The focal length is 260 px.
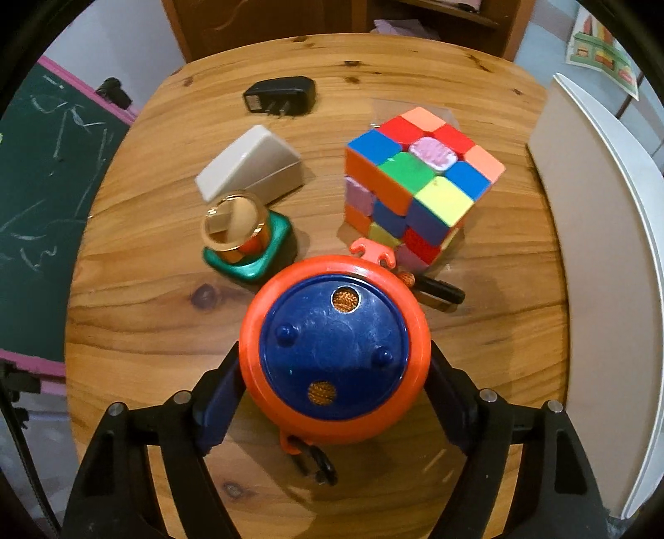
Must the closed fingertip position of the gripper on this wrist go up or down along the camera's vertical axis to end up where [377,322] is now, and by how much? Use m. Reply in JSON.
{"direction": "up", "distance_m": 0.019}

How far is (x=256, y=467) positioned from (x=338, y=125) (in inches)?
9.32

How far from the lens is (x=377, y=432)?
79mm

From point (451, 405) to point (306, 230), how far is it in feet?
0.381

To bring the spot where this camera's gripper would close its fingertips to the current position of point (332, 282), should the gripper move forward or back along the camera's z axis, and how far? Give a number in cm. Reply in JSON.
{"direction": "back", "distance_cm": 3.5}

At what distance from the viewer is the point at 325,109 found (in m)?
0.185

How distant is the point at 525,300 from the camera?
0.127m

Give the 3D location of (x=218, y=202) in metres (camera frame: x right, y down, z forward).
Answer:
(-0.051, -0.033, 0.101)

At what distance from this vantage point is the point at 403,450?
0.344ft

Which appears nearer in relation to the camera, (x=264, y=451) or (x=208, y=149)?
(x=264, y=451)

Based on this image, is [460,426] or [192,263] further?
[192,263]

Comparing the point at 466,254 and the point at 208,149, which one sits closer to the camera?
the point at 466,254

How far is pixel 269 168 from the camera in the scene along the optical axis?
126 mm

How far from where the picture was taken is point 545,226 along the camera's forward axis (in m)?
0.143

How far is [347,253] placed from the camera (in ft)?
0.460

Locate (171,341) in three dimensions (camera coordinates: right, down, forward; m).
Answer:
(-0.096, 0.038, 0.127)

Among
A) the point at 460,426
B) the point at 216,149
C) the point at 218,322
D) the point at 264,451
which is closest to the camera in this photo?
the point at 460,426

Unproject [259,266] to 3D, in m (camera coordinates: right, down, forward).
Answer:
(-0.032, -0.005, 0.111)

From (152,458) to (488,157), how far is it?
25.6cm

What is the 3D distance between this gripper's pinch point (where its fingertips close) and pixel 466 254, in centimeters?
9.4

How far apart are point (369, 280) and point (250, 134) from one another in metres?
0.097

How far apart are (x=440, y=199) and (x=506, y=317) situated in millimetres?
91

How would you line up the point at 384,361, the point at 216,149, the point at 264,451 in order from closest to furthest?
the point at 384,361, the point at 264,451, the point at 216,149

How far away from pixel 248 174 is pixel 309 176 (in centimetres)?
4.9

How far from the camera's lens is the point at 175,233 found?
150 mm

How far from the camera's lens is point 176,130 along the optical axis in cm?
19.2

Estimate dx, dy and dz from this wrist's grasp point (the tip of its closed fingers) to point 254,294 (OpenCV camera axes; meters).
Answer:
(-0.043, -0.026, 0.004)
